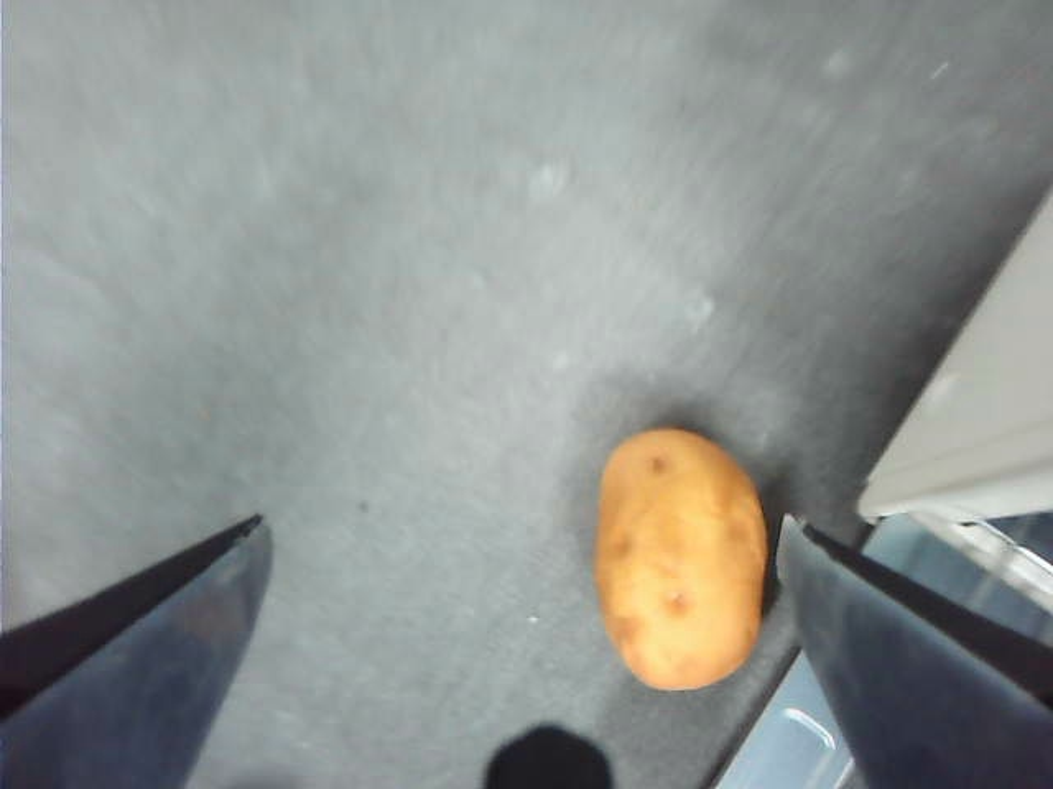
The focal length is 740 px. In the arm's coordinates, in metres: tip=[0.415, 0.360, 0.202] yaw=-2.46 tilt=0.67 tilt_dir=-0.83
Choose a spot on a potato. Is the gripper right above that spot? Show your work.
Potato: pixel (680, 558)
Where the gripper would land: (554, 581)
Gap right in the picture ≈ 0.043 m
Gap up in the picture ≈ 0.006 m
Picture right, in the arm's axes = (cos(yaw), sin(yaw)) = (cos(-2.46), sin(-2.46)) = (-0.777, -0.630)
Picture up, in the arm's axes = (-sin(yaw), cos(yaw)) = (0.630, -0.777)
Move = gap right × picture right + gap up × picture up = 0.043 × (-0.777, -0.630) + 0.006 × (0.630, -0.777) = (-0.030, -0.032) m
Target = tip + move = (0.415, 0.360) + (-0.030, -0.032) = (0.385, 0.328) m
Length of the move = √((-0.030)² + (-0.032)²) = 0.044 m
Lined up (within 0.02 m)? 0.044 ≥ 0.02, so no
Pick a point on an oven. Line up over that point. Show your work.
Oven: pixel (969, 419)
Where the gripper would land: (554, 581)
Gap right in the picture ≈ 0.122 m
Gap up in the picture ≈ 0.043 m
Picture right, in the arm's axes = (cos(yaw), sin(yaw)) = (cos(-2.46), sin(-2.46)) = (-0.777, -0.630)
Picture up, in the arm's axes = (-sin(yaw), cos(yaw)) = (0.630, -0.777)
Move = gap right × picture right + gap up × picture up = 0.122 × (-0.777, -0.630) + 0.043 × (0.630, -0.777) = (-0.068, -0.110) m
Target = tip + move = (0.415, 0.360) + (-0.068, -0.110) = (0.347, 0.250) m
Length of the move = √((-0.068)² + (-0.110)²) = 0.129 m
Lined up before the move (within 0.02 m)? 0.129 ≥ 0.02, so no
